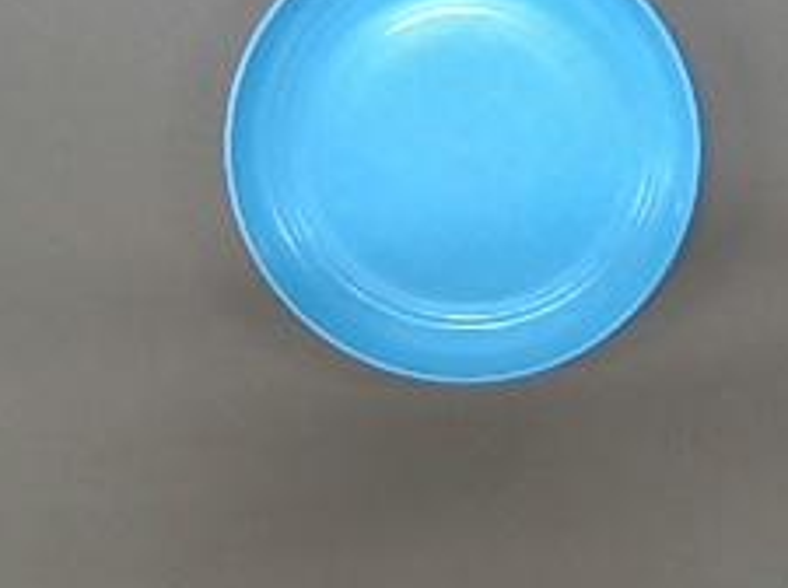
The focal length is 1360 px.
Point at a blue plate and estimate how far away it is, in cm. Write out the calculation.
Position in the image: (464, 152)
Opposite edges: (225, 148), (702, 148)
Span in the image = 702 - 225 = 477 px
Real span ~ 19.8 cm
Distance from the camera = focal length * real span / span in the image = 1360 * 19.8 / 477 = 56.5 cm
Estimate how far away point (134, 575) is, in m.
0.61
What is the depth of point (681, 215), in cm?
56.5
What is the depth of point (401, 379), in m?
0.60
